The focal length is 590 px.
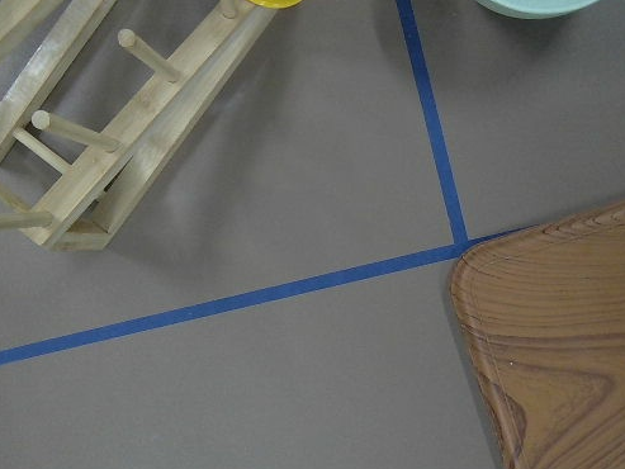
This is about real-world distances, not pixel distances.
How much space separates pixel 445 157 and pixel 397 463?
0.725 feet

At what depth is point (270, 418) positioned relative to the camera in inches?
16.83

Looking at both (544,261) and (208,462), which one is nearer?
(544,261)

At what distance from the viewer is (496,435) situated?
0.411 metres

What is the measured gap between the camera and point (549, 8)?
0.388 metres

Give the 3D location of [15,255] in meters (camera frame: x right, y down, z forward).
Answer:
(-0.220, 0.016, 0.439)

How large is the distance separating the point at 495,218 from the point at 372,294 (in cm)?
10.2

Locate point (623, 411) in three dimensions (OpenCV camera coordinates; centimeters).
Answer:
(21.2, 12.1, 39.9)

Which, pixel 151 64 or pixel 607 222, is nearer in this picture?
pixel 151 64

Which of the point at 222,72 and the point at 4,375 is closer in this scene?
the point at 222,72

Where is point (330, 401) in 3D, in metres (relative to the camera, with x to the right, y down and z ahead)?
(0.013, 0.120, 0.425)

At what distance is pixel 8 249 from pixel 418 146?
311 millimetres

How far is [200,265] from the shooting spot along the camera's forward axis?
0.430 m

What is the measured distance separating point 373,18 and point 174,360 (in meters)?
0.286

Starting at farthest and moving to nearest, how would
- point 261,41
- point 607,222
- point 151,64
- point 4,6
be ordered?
point 261,41
point 607,222
point 4,6
point 151,64

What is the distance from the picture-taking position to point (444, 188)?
16.48 inches

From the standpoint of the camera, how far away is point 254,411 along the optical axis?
42.8 cm

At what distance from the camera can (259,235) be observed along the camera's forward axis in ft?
1.402

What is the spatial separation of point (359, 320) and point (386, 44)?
19.7cm

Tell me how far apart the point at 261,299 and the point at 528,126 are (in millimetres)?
226

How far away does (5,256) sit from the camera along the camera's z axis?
1.441 feet

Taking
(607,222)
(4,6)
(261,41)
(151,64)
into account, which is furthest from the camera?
(261,41)

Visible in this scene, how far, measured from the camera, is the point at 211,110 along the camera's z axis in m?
0.429
